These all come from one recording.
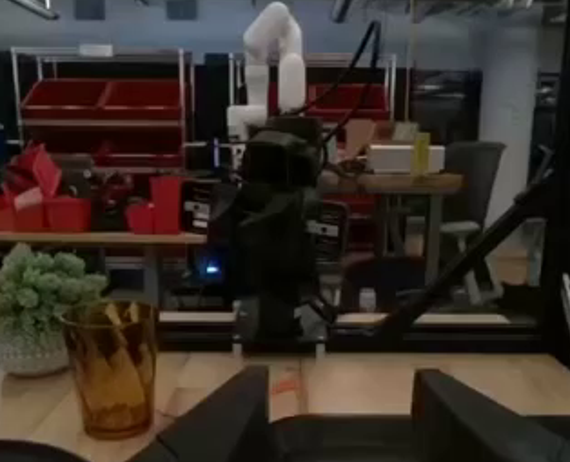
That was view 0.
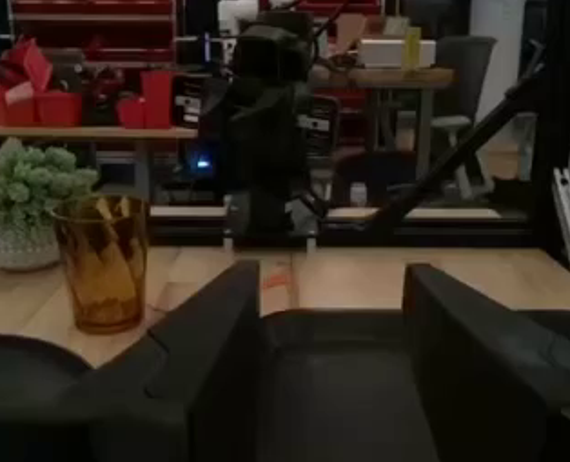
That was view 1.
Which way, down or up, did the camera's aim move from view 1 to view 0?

up

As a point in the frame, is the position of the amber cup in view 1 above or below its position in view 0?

above

